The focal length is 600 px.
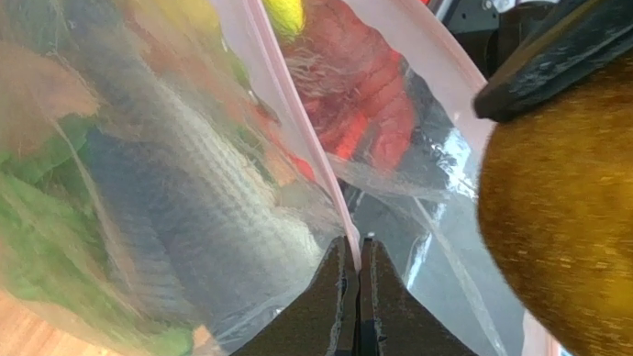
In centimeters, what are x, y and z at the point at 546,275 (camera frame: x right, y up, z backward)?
(3.5, -1.5, -8.7)

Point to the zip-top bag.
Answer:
[125,147]

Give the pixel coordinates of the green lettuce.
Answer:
(37,243)

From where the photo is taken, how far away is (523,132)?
0.093 m

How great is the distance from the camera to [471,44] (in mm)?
567

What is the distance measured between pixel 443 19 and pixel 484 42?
0.073 metres

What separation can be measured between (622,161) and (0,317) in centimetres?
37.7

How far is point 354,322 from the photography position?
96 millimetres

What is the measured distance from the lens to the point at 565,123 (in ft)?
0.293

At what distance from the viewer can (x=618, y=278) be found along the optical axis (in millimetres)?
81

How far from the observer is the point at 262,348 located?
0.083 meters

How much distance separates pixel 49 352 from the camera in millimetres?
385

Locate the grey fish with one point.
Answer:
(180, 202)

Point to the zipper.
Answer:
[282,78]

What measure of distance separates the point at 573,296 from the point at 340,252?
0.052 metres

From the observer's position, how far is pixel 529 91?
0.300ft

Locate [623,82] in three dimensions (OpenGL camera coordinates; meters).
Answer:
(0.048, 0.015, -0.088)
